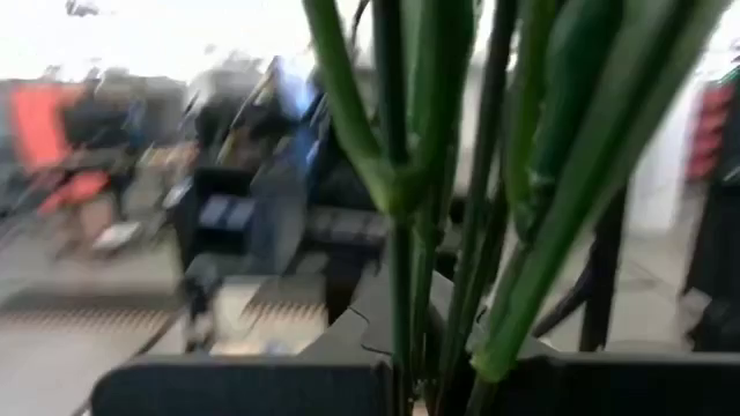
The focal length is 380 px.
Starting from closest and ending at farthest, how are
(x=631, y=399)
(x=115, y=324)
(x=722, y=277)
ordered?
(x=631, y=399), (x=722, y=277), (x=115, y=324)

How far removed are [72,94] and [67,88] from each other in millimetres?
62

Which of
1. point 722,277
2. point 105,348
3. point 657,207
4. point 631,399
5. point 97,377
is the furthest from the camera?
point 657,207

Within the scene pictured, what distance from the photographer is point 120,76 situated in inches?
148.84

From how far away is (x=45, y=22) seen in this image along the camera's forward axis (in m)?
3.640

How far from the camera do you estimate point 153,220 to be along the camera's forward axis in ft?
14.058

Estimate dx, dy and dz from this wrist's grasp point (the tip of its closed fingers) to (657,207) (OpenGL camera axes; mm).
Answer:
(2770, 58, -3513)

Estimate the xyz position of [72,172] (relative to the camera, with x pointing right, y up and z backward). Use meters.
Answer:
(-3.219, 0.414, -3.961)

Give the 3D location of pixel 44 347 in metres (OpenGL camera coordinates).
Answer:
(-2.056, -0.850, -2.317)

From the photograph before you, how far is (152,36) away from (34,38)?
3.818 ft

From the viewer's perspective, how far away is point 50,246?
4054 mm

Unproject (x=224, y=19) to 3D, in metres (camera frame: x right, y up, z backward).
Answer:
(-1.440, 1.870, -3.607)

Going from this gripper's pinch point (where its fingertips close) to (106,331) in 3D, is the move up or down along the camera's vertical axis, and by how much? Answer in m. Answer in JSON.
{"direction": "down", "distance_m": 0.783}

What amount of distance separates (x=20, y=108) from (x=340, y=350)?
5280 millimetres

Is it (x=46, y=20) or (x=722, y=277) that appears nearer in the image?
(x=722, y=277)

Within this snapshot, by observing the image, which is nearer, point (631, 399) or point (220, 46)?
point (631, 399)

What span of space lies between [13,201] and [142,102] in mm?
1879

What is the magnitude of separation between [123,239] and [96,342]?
1.871 meters

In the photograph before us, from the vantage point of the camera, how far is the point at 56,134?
3878mm

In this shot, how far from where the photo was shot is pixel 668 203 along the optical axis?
3559 mm

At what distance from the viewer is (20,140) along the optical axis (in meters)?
3.876

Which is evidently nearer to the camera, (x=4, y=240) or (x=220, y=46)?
(x=220, y=46)

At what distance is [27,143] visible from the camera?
3903 mm

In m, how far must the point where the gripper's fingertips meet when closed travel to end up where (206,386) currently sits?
0.079

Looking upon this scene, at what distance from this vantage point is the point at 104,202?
4.142m

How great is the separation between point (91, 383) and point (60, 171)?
296.4 cm

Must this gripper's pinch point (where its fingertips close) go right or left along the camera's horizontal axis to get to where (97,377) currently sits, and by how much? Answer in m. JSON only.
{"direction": "left", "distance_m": 1.542}
